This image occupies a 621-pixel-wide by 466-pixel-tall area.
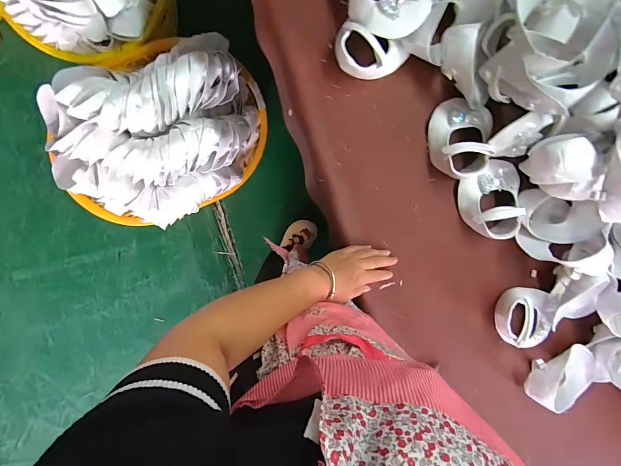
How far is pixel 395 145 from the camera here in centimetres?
60.7

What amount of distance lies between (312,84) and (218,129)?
0.347 metres

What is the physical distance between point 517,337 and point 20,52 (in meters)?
1.685

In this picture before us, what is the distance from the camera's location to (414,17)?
1.707 ft

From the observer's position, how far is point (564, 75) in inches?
21.05

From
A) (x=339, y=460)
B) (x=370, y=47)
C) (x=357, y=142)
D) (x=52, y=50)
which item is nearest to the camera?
(x=339, y=460)

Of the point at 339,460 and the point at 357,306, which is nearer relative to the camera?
the point at 339,460

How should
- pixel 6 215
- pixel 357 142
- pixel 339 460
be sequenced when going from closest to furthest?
pixel 339 460 → pixel 357 142 → pixel 6 215

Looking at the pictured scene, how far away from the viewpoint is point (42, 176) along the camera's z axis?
1.225 meters

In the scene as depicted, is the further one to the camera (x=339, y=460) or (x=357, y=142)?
(x=357, y=142)

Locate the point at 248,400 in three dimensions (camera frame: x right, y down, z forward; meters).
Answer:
(-0.060, 0.161, 0.324)

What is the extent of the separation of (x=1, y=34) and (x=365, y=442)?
1654mm

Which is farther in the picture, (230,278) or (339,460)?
(230,278)

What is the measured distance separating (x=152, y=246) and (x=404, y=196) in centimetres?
103.4

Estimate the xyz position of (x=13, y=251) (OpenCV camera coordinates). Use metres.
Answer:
(-1.098, 0.067, 1.248)

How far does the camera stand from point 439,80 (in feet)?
1.945

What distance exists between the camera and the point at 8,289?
126.2 cm

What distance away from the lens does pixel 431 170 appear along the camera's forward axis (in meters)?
0.619

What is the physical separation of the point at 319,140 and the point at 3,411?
1650 mm

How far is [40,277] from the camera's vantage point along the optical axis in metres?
1.269

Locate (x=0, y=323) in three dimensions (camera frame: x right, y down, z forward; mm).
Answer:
(-1184, 345, 1290)

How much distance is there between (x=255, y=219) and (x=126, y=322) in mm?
642

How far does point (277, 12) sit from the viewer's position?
1.832 ft
